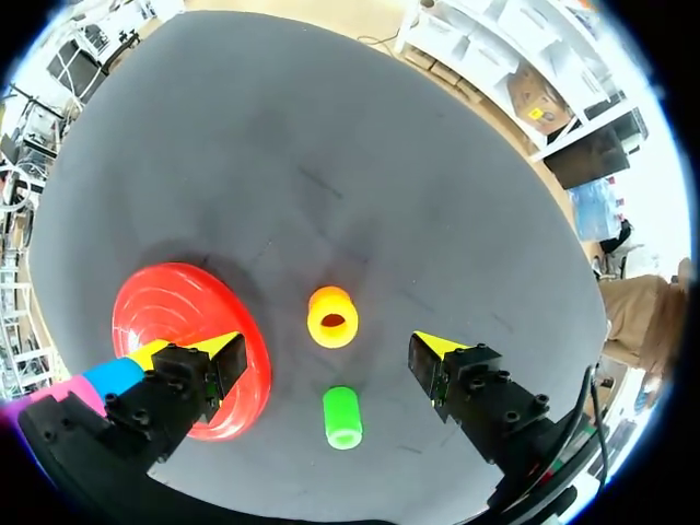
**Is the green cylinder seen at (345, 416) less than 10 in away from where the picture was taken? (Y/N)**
Y

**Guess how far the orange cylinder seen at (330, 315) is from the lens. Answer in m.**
about 0.128 m

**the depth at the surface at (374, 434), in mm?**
about 169 mm

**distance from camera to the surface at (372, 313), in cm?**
about 17.4 cm

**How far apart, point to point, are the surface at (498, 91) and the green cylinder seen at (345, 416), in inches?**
about 61.1 in

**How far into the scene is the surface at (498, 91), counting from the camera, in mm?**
about 816 mm

